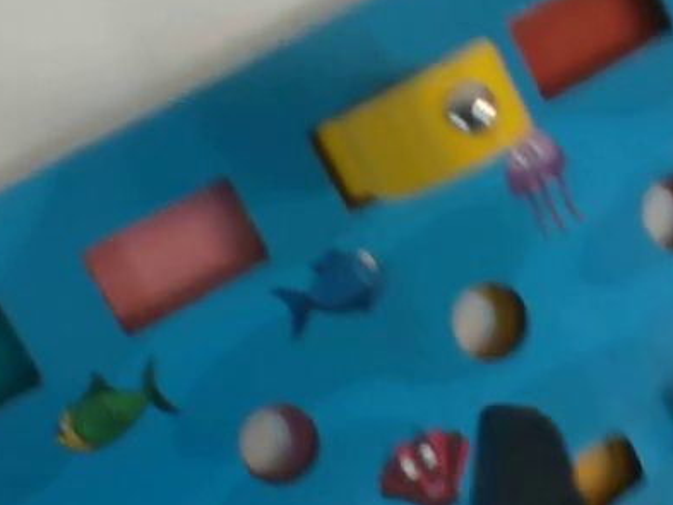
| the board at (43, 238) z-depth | 16.6cm. |
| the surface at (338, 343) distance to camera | 17.5cm. |
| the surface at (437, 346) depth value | 17.8cm. |
